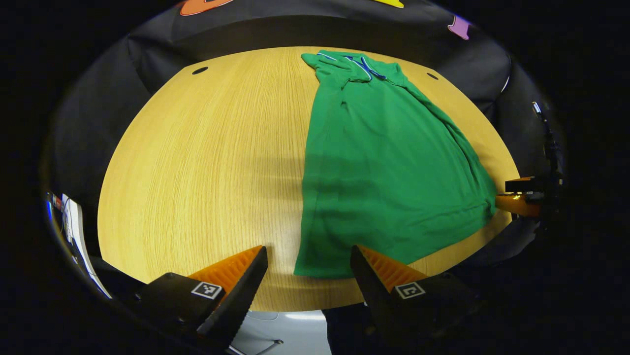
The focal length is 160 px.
the spot at pixel (x=305, y=60) z-depth	313 millimetres
